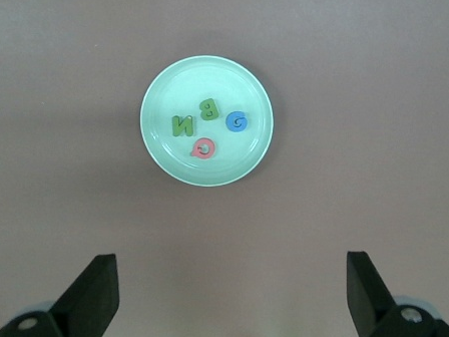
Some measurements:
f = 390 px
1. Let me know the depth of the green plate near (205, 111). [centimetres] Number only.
59.4
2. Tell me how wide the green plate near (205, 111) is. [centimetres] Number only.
19.7
